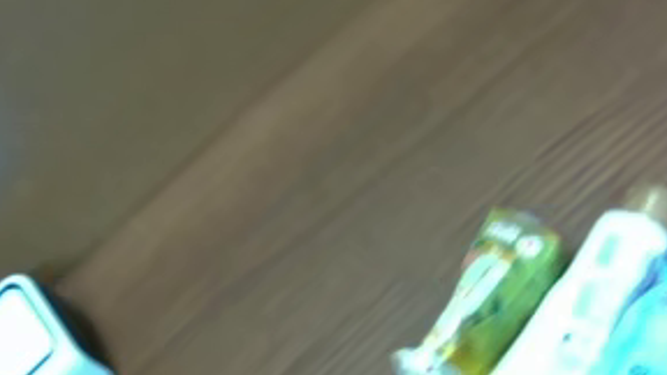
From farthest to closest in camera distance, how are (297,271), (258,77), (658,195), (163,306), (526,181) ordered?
1. (258,77)
2. (163,306)
3. (297,271)
4. (526,181)
5. (658,195)

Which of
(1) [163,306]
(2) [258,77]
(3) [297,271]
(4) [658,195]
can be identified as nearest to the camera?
(4) [658,195]

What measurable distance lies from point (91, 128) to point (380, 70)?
274mm

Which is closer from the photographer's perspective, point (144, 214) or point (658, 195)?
point (658, 195)

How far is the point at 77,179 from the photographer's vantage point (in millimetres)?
715

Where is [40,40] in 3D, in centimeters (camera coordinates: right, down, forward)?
(-24.7, -12.4, 61.0)

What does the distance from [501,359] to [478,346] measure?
0.021 meters

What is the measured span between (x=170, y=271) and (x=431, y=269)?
0.846 ft

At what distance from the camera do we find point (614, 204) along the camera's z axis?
0.540 meters

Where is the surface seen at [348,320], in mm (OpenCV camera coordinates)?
(10, 104, 589)

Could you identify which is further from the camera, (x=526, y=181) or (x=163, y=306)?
(x=163, y=306)

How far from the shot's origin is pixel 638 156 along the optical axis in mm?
550

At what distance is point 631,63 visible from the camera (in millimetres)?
589

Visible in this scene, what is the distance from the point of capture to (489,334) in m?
0.503

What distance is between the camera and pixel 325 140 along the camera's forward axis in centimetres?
69.0

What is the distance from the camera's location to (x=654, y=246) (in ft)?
1.530

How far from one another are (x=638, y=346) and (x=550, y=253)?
3.81 inches

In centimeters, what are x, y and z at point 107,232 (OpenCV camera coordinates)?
(-23.8, 4.7, 76.6)

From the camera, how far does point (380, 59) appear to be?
0.706m

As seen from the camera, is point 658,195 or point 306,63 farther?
point 306,63

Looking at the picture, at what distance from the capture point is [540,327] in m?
0.488

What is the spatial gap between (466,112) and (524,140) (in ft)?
0.192

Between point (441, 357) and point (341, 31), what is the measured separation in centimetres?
37.2
